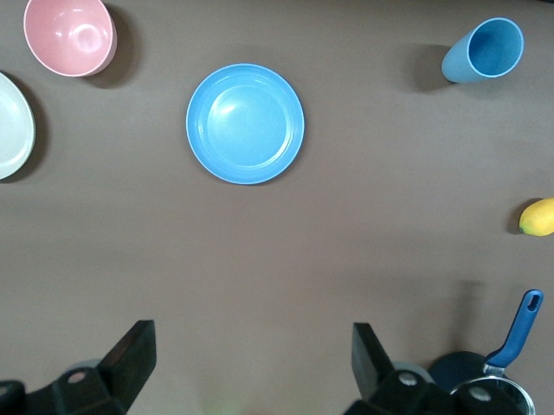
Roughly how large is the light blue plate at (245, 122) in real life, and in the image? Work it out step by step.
True span: about 20.2 cm
Edges: (245, 63), (245, 184)
Span in the image = 184 - 63 = 121 px
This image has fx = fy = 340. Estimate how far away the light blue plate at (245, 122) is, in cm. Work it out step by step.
Depth = focal length * true span / span in the image = 340 * 20.2 / 121 = 56.8 cm
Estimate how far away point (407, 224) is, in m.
0.613
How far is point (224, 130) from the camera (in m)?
0.578
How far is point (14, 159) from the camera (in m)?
0.580
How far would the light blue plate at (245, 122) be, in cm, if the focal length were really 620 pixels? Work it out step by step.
Depth = focal length * true span / span in the image = 620 * 20.2 / 121 = 103.5 cm
